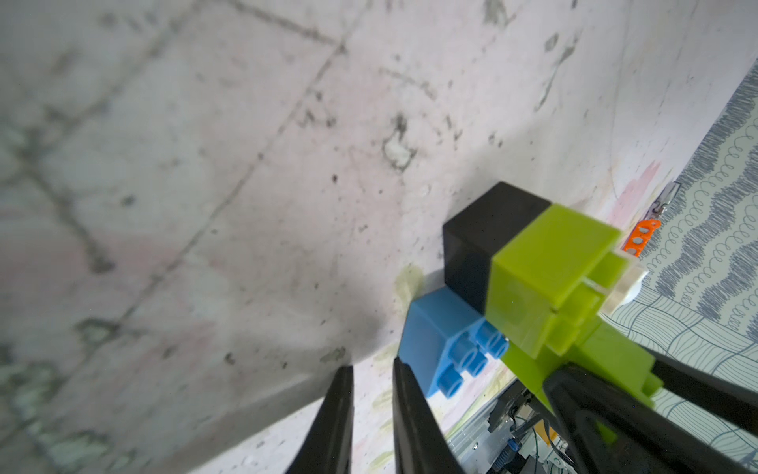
Query: what is distance of the blue brick to the camera
[a] 18.3 cm
[b] 8.7 cm
[c] 4.1 cm
Result: b
Query: Are you pointing at the blue brick closely enough that the miss is under 2 cm?
[a] No
[b] Yes
Result: a
